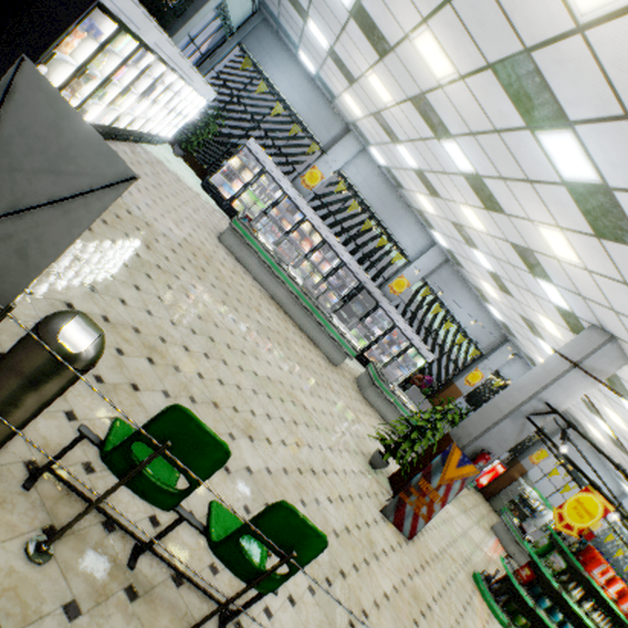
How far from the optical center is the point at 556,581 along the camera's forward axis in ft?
32.0

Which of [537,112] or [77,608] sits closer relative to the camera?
[77,608]

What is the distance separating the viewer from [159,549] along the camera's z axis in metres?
3.44

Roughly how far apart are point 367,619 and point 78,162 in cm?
518

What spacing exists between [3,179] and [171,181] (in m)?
10.2

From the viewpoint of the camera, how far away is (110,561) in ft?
9.95

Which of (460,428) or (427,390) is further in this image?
(427,390)

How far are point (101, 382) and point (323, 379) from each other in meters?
7.50

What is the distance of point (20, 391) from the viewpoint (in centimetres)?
262

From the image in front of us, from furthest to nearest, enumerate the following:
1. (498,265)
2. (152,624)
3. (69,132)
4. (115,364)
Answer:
1. (498,265)
2. (115,364)
3. (152,624)
4. (69,132)

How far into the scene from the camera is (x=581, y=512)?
705 cm

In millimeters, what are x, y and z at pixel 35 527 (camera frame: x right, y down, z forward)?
(-1574, 1210, 2768)

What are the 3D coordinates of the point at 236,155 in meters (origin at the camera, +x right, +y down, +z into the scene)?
(-2.50, -5.09, 15.63)

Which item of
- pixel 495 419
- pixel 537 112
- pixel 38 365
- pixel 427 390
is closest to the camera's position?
pixel 38 365

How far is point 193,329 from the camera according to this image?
6.81 metres

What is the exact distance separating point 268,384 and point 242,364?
0.63m

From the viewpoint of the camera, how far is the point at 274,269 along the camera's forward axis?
12680mm

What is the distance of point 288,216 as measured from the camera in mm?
17013

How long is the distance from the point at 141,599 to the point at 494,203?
8.57 metres

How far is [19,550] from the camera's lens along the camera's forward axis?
8.52 ft

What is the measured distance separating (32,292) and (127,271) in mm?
2059

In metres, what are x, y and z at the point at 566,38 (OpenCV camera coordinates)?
(2.24, -2.44, 4.34)

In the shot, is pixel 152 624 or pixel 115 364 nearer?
pixel 152 624
